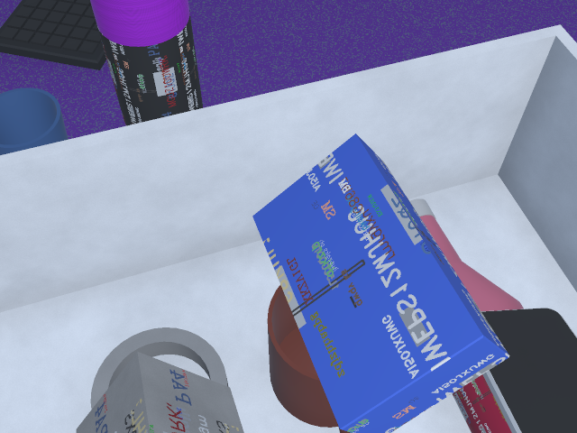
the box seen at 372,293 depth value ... 15 in
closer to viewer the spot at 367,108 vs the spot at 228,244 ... the spot at 367,108
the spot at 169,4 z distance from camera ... 20 in
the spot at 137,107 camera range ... 23 in
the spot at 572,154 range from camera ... 20 in
